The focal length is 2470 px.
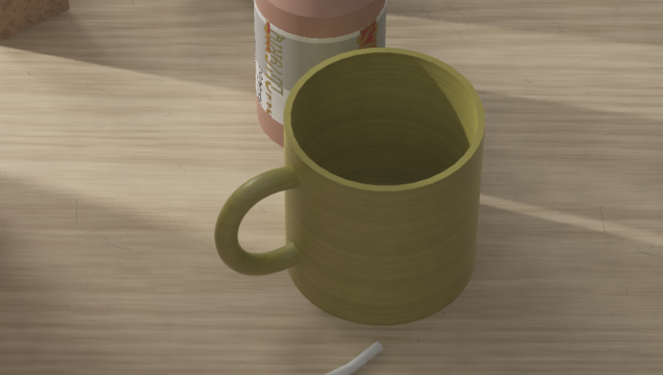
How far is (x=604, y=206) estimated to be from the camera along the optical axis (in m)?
1.112

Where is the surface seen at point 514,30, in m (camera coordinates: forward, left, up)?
(1.190, -0.088, 0.076)

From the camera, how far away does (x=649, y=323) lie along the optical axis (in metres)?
1.065

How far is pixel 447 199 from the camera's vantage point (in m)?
1.018

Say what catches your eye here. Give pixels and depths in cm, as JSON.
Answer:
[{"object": "mug", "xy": [370, 227], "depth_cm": 101.8}]

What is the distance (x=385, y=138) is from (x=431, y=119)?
0.091 ft

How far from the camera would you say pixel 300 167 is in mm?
1017

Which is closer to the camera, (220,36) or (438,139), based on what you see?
(438,139)

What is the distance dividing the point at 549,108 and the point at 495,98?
0.085 ft

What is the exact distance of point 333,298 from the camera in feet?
3.473

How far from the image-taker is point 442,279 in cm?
105.5

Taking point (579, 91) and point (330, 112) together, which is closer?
point (330, 112)

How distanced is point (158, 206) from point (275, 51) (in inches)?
3.48

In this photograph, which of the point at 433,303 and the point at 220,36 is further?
the point at 220,36

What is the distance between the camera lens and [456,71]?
1048 mm

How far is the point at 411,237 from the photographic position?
102.4cm

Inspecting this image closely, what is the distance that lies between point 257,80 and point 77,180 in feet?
0.307

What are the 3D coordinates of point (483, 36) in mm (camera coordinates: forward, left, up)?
(1187, -73, 73)
